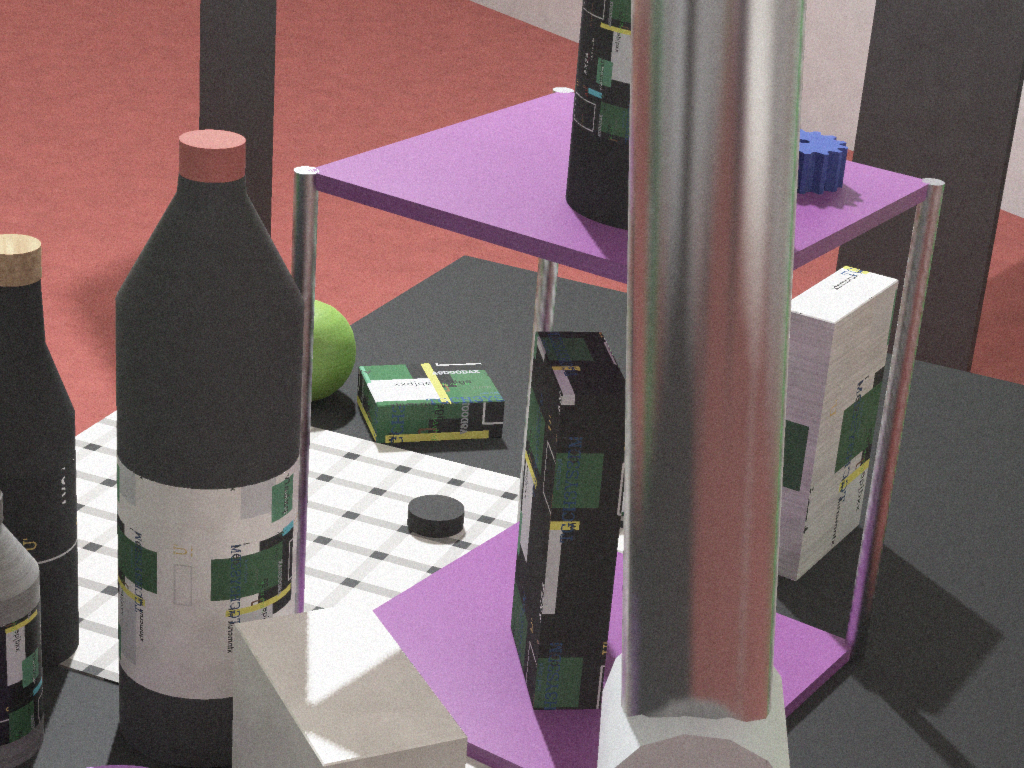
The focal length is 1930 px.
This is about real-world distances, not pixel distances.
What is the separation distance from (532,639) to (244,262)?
271mm

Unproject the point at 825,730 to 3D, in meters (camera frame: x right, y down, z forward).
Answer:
(0.168, 0.186, 1.033)

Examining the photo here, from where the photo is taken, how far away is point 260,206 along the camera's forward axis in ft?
8.375

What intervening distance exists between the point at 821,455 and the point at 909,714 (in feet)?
0.575

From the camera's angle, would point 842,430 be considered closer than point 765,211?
No

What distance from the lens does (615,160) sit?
2.869 feet

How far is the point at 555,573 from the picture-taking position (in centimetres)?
98.0

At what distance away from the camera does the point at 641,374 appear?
0.625 meters

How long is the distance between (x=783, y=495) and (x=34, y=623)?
0.463m

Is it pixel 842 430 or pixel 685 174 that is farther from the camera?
pixel 842 430

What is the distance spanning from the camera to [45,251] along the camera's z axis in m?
3.619

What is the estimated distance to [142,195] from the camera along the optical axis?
396.0 centimetres

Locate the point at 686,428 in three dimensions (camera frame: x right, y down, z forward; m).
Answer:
(0.056, 0.014, 0.620)

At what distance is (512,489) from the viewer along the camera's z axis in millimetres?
1267

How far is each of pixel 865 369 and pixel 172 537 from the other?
18.66 inches

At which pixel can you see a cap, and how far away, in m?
(435,516), 1.197 m

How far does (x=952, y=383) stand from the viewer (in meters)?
1.494

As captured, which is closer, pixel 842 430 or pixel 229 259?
pixel 229 259
